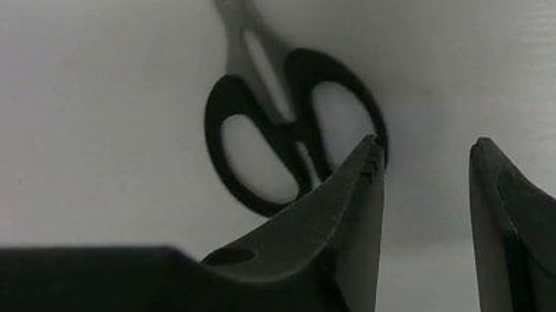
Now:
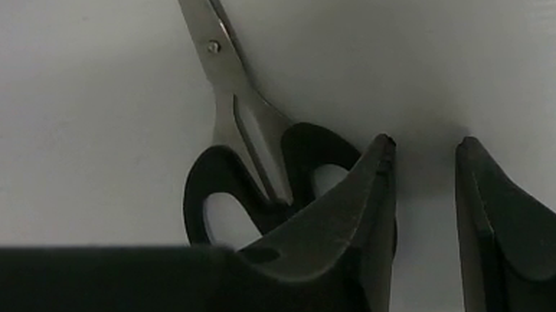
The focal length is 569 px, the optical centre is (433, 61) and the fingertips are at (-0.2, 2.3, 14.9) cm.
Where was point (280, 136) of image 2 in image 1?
[284, 62]
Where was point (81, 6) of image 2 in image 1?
out of view
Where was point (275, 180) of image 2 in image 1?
[282, 104]
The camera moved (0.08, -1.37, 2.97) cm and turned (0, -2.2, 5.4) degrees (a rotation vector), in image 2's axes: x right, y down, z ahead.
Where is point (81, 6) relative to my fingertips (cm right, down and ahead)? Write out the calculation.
Same point in image 1: out of view, so can't triangulate
Depth ≈ 14.3 cm
Right of the camera ≈ -9.0 cm
Down from the camera ≈ -1.4 cm
From the fingertips = (right, down, depth) - fingertips = (-9.0, -1.4, 14.3) - (-0.2, 2.3, 14.9) = (-8.8, -3.7, -0.6) cm
Between the fingers? no
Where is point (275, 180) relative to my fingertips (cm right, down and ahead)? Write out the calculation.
Same point in image 1: (282, 104)
Lens distortion: small
Corrected for the turn = (282, 104) rotated by (0, 2.2, -5.4) degrees = (310, 116)
Shift in y = 116 - 180 = -64 px
Pixels from centre = 116 - 61 = 55 px
Depth = (focal length * move down - pixels from centre * move ahead) / shift = (569 * (-1.37) - 55 * 2.97) / (-64) = (-779.53 - 163.35) / (-64) = -942.88 / (-64) = 14.7 cm
Right of the camera = (x - centre x) * depth / focal length = (275 - 433) * 14.7 / 569 = -4.1 cm
Down from the camera = (y - centre y) * depth / focal length = (180 - 61) * 14.7 / 569 = 3.1 cm
From the fingertips = (right, down, depth) - fingertips = (-4.1, 3.1, 14.7) - (-0.2, 2.3, 14.9) = (-3.9, 0.8, -0.2) cm
Between the fingers? maybe
